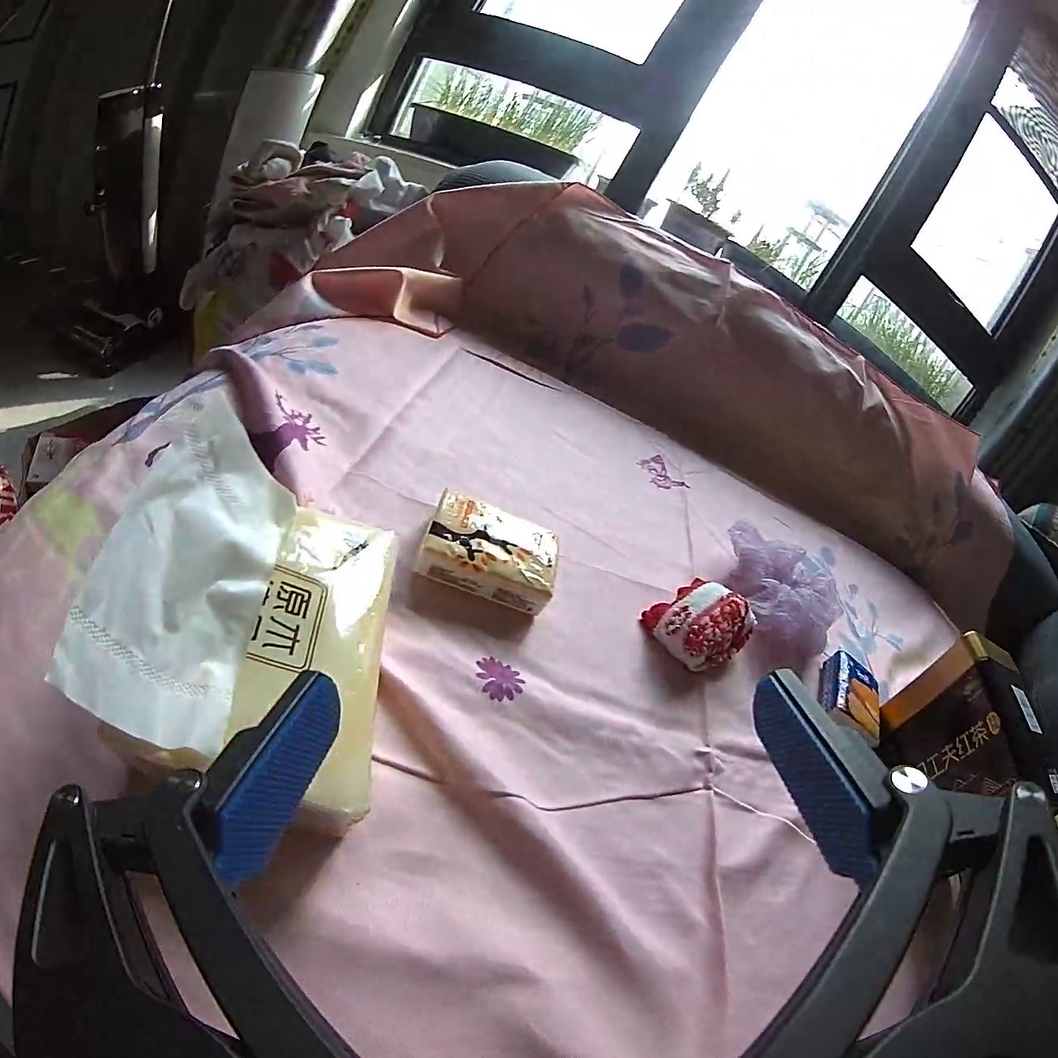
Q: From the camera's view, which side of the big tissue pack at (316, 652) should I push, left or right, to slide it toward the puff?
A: left
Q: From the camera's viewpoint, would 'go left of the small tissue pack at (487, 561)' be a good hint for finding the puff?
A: no
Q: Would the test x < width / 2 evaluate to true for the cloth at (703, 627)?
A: no
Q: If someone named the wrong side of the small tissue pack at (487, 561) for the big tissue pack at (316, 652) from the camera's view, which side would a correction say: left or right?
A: left
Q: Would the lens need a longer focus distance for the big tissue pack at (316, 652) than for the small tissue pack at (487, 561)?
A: no
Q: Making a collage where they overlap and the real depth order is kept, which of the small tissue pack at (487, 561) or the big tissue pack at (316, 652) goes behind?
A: the small tissue pack
